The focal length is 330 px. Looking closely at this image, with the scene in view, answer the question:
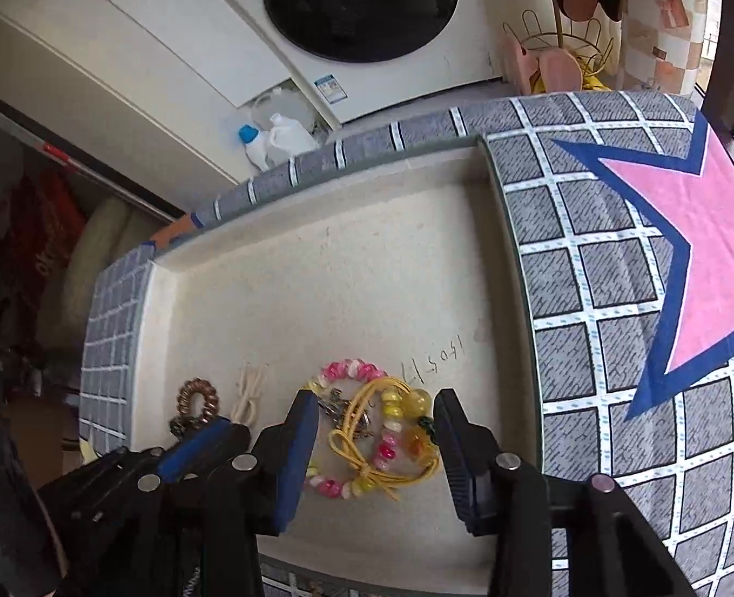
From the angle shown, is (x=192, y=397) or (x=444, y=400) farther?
(x=192, y=397)

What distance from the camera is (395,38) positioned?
0.708 metres

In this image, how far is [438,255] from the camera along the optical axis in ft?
0.563

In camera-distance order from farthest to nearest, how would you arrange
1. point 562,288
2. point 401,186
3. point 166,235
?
point 166,235 > point 401,186 > point 562,288

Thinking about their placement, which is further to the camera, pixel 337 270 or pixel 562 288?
pixel 337 270

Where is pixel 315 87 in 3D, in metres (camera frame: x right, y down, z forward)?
(-0.168, -0.678, 0.901)

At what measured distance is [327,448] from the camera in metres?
0.162

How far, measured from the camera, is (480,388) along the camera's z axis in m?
0.141

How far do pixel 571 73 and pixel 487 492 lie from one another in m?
0.905

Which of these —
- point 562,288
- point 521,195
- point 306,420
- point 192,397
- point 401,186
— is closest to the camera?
point 306,420

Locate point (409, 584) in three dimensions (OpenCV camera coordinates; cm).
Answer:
(1.8, 12.2, 10.2)

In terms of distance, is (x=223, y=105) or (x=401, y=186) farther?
(x=223, y=105)

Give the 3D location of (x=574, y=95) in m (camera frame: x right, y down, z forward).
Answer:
(0.140, -0.142, 0.163)

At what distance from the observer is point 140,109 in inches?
23.24

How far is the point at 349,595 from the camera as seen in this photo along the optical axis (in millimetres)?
131

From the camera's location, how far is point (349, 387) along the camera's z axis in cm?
16.7

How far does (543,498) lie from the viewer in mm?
58

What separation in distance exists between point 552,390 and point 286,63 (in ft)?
3.568

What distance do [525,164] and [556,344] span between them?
0.105m

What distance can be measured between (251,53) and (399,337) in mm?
1038

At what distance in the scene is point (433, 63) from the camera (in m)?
0.806

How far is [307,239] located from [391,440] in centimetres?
13.7

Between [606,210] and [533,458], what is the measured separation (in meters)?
0.132
